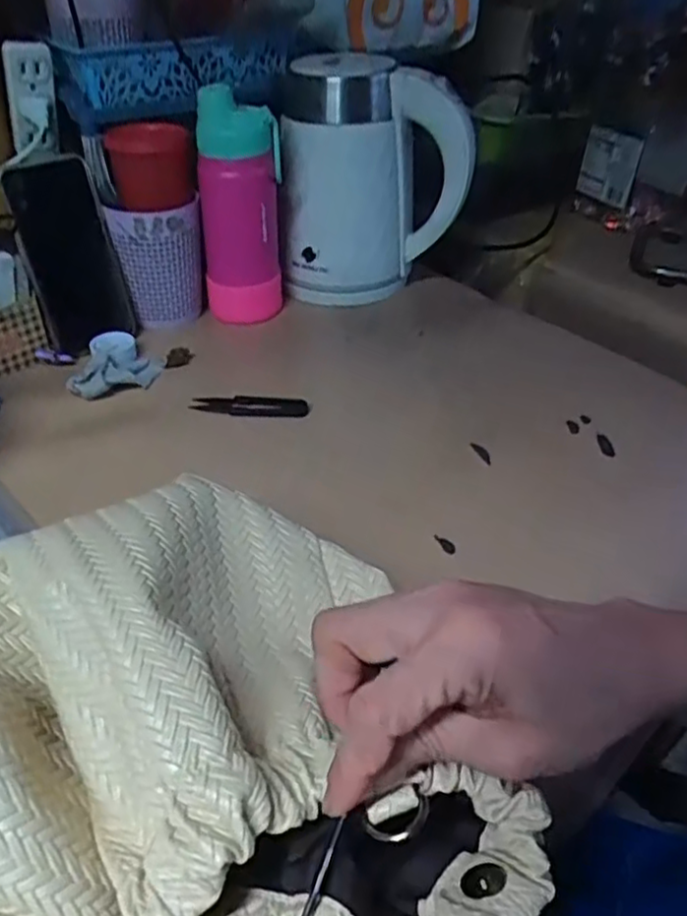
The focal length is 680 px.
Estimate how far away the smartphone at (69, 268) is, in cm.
62.8
